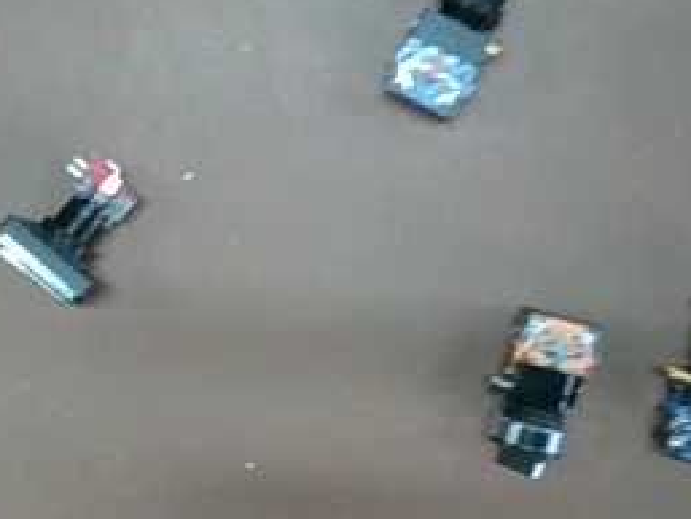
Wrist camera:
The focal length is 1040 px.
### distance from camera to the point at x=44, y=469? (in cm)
Around 51.3cm

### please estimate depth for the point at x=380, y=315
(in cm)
Around 50.8cm

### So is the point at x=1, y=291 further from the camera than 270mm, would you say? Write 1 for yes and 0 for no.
1

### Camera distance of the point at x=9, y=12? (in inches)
Around 19.5in

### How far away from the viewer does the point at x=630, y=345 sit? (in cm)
Around 51.0cm

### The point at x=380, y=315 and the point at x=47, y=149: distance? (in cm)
Around 18.0cm

